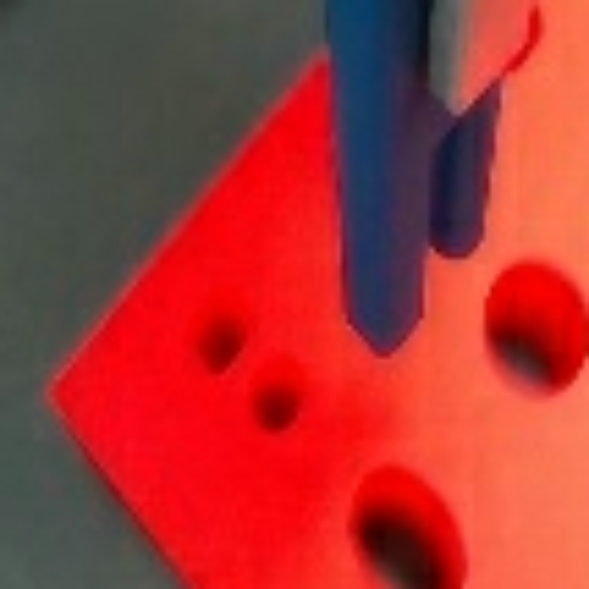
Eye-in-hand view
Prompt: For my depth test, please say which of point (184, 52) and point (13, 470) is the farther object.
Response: point (184, 52)

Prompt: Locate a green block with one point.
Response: not in view

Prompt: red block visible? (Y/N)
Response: Y

